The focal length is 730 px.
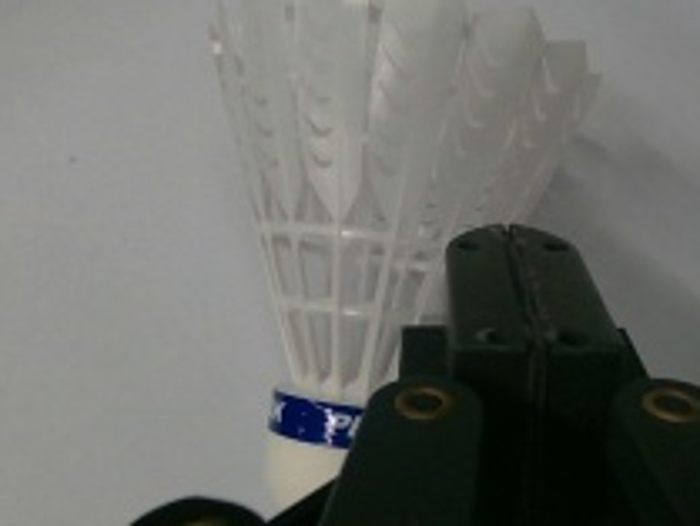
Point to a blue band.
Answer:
(316, 423)

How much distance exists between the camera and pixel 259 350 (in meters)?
0.143

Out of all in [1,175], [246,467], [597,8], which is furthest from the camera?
[1,175]

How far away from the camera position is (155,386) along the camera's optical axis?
0.148 metres

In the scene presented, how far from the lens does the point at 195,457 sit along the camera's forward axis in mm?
139

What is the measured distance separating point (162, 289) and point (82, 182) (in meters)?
0.041

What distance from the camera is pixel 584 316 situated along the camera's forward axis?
77 mm

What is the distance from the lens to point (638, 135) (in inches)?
5.31

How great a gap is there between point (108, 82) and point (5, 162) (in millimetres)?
32

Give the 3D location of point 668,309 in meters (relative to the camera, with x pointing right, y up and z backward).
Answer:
(0.054, -0.008, -0.119)

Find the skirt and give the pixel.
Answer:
(393, 102)

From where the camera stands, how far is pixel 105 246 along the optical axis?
6.57 inches

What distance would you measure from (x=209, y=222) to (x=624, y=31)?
0.097 m

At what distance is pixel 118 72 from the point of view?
0.190m

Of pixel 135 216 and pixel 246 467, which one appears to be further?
pixel 135 216

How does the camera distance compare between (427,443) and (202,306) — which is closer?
(427,443)

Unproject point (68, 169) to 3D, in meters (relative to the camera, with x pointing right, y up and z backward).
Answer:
(-0.067, 0.023, -0.182)

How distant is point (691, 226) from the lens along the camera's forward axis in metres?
0.124

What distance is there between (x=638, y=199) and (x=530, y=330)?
2.64 inches
